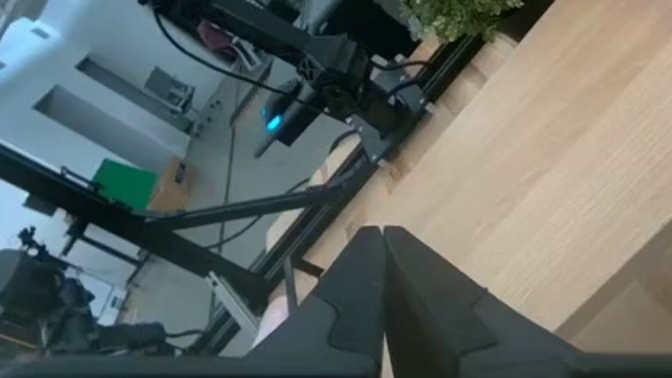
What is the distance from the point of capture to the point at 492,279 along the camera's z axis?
291 mm

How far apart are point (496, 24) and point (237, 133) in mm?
5006

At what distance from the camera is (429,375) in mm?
74

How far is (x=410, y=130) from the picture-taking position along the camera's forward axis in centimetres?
76.4

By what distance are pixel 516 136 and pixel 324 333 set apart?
0.975ft

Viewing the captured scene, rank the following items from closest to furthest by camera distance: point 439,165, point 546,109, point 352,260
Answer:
point 352,260 → point 546,109 → point 439,165

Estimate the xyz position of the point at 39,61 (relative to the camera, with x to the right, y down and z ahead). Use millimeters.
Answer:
(-2708, -1162, 4685)

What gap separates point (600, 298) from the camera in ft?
0.774

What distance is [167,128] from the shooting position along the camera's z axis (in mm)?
5149

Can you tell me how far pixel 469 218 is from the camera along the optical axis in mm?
331

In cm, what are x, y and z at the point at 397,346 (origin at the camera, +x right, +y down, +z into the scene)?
(1.1, 2.7, 9.1)

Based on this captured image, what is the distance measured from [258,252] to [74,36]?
183.71 inches

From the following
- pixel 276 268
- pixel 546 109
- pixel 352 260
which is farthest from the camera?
pixel 276 268

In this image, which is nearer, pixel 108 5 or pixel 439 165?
pixel 439 165

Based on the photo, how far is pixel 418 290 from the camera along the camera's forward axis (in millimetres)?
78

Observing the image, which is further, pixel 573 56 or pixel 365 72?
pixel 365 72

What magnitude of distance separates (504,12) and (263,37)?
0.316 metres

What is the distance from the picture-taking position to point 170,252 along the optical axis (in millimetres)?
841

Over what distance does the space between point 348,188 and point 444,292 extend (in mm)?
737

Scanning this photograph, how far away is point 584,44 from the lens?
318mm

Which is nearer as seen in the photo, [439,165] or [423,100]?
[439,165]

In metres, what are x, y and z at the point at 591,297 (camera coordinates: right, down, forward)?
(0.115, 0.048, 0.236)

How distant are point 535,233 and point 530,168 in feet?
0.149
